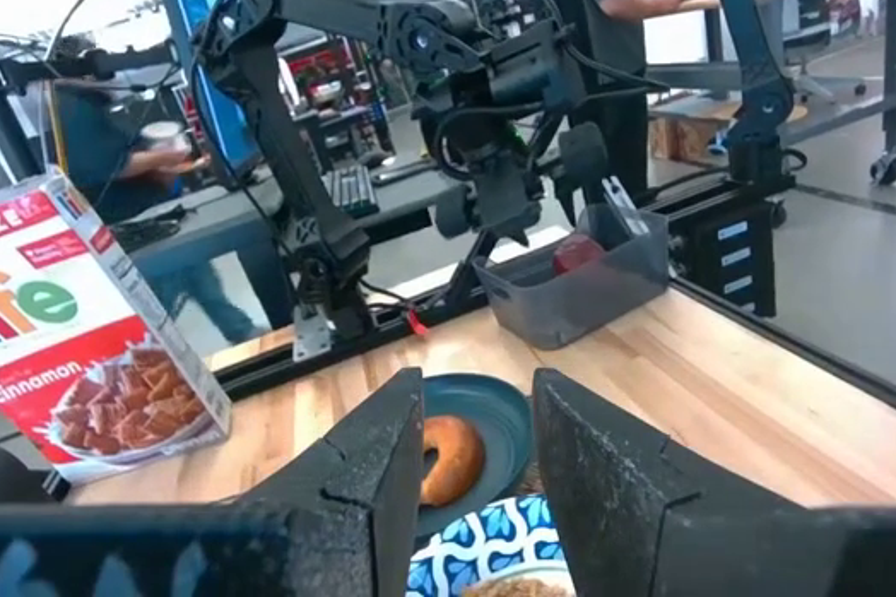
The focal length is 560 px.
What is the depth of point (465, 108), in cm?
49.4
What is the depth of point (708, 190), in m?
0.808
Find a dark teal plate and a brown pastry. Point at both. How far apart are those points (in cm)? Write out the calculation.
Dark teal plate: pixel (483, 399), depth ≈ 51.1 cm
Brown pastry: pixel (452, 437), depth ≈ 46.7 cm
Difference in the image plane ≈ 3.8 cm
Depth difference = 51.1 − 46.7 = 4.4 cm
Straight-line distance = √(difference in the image plane² + depth difference²) = √(3.8² + 4.4²) = 5.8 cm
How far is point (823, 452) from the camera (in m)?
0.380
